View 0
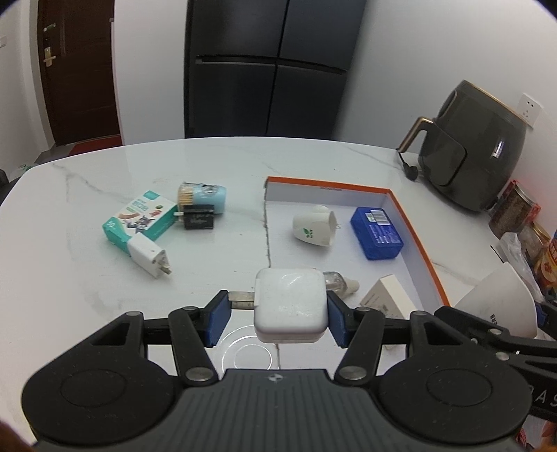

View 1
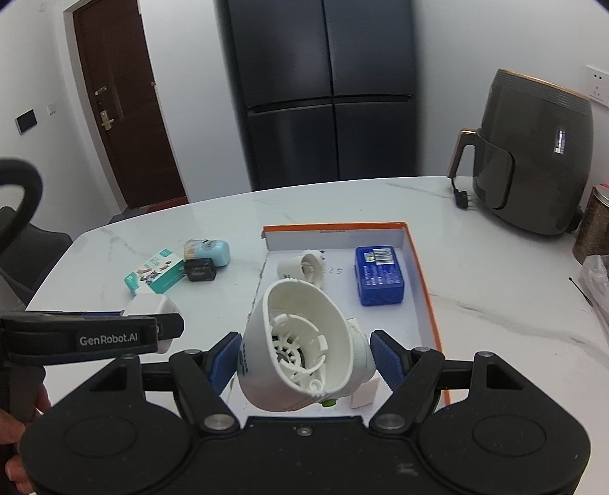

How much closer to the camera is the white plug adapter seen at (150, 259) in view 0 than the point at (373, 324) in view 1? 7.1 centimeters
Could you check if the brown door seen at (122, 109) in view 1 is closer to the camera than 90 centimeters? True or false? False
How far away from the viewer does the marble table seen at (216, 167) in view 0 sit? About 49.4 centimeters
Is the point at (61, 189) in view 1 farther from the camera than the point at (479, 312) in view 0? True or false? True
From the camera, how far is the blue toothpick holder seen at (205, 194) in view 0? About 36.7 centimeters
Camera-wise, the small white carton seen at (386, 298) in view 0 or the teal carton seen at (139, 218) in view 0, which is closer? The small white carton
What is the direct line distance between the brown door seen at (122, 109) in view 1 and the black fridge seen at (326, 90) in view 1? About 177.3 centimeters
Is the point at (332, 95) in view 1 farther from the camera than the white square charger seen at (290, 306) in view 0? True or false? True
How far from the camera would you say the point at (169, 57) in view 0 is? About 90.3 centimeters
